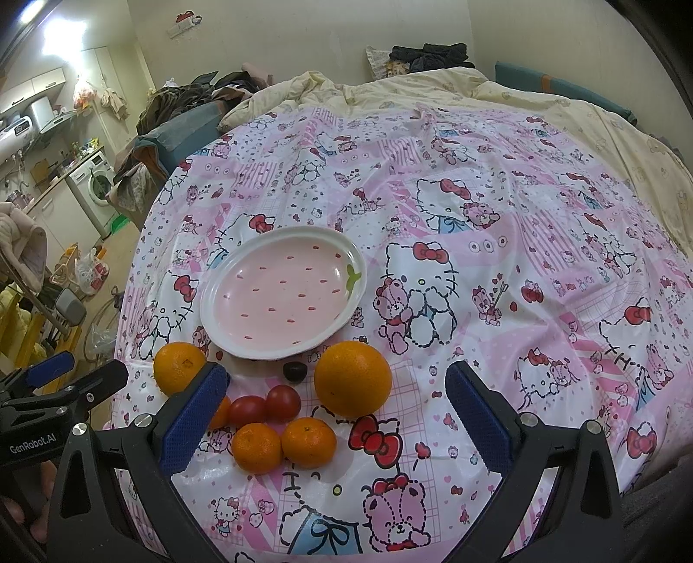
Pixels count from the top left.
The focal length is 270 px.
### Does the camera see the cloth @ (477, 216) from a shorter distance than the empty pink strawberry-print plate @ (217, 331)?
No.

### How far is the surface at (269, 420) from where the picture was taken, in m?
Close to 0.208 m.

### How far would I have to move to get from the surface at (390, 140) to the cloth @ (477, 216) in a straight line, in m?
Approximately 0.285 m.

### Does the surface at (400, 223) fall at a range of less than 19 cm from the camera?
No.

